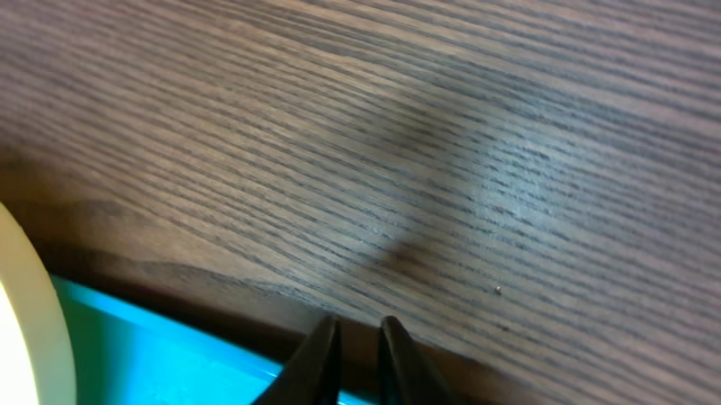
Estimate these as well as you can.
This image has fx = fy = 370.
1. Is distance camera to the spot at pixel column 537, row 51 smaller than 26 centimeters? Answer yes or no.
yes
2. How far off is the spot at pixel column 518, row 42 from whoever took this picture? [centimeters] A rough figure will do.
11 centimeters
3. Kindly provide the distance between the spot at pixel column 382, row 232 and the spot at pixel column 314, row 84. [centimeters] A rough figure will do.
6 centimeters
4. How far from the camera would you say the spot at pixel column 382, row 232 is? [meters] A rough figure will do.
0.12 meters
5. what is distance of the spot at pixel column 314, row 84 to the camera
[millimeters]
128 millimeters
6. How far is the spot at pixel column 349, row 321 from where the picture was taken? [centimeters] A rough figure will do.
13 centimeters
